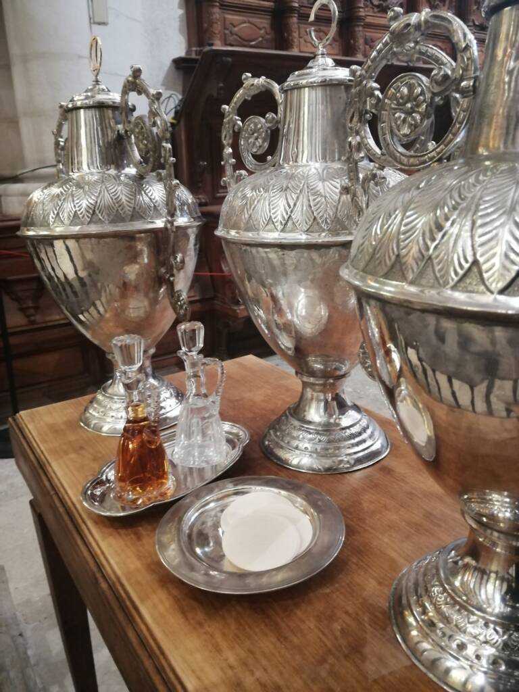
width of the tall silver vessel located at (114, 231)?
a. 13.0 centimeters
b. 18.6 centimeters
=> b. 18.6 centimeters
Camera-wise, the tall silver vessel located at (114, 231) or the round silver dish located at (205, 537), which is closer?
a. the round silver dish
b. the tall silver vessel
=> a. the round silver dish
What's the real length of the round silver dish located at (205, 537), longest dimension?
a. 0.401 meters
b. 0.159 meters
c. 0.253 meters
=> b. 0.159 meters
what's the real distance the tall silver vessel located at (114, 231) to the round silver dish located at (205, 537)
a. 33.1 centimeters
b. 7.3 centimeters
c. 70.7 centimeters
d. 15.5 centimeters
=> a. 33.1 centimeters
